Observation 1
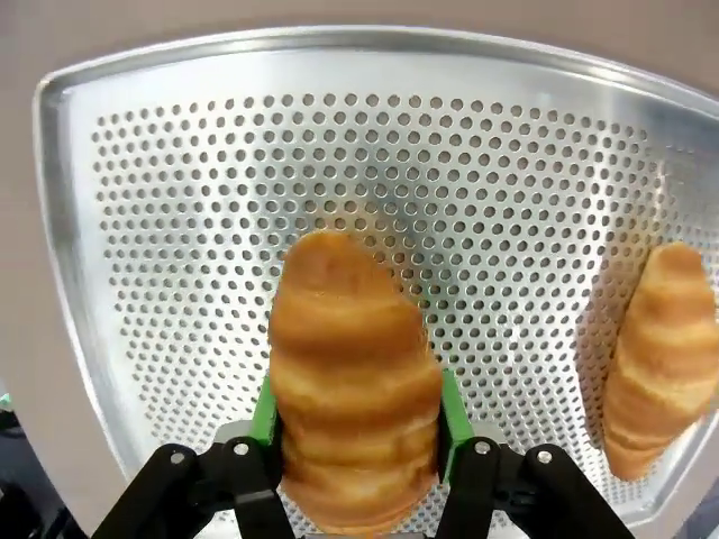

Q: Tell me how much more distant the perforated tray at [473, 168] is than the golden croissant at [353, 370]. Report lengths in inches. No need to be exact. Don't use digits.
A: Two inches
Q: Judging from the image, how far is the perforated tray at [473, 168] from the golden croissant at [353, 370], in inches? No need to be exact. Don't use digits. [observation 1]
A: Four inches
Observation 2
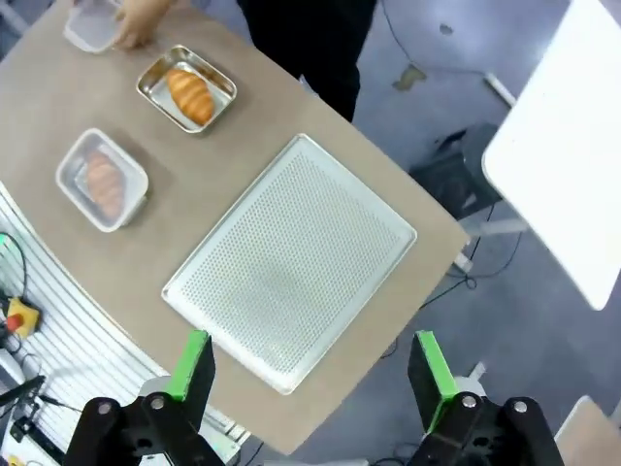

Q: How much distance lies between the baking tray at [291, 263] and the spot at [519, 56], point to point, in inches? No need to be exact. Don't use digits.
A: Eighty-five inches
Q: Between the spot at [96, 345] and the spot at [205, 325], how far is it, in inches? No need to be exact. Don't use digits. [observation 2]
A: Fourteen inches
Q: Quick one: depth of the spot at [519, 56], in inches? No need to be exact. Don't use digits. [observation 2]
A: Seventy inches
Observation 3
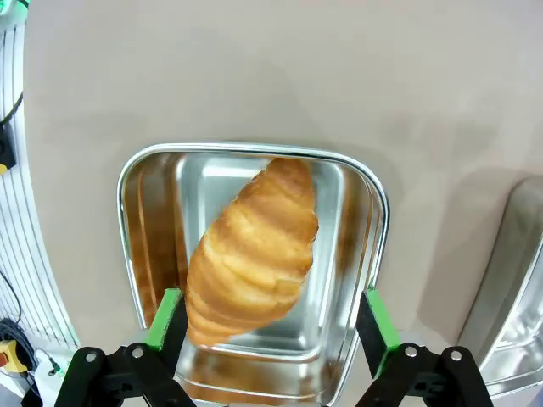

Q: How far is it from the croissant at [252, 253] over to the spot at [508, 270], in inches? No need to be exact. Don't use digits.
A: Seven inches
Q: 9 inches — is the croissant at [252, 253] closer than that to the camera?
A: Yes
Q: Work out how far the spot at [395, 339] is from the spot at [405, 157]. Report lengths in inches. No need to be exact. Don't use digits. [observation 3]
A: Four inches
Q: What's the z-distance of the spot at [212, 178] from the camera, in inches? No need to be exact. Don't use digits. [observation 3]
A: Seven inches
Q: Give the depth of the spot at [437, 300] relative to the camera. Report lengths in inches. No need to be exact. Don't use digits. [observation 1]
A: Seven inches
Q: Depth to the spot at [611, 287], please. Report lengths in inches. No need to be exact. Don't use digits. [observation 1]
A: Seven inches
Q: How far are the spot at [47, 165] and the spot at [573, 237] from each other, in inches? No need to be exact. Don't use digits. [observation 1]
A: Ten inches
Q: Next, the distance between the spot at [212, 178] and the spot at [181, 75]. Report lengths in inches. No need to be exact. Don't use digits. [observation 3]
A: Three inches
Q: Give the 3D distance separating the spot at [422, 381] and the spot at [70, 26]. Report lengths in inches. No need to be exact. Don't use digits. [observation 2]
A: Thirty-nine inches
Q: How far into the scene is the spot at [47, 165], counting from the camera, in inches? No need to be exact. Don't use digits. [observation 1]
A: Six inches
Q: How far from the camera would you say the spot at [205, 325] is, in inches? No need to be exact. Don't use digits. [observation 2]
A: Twenty-four inches
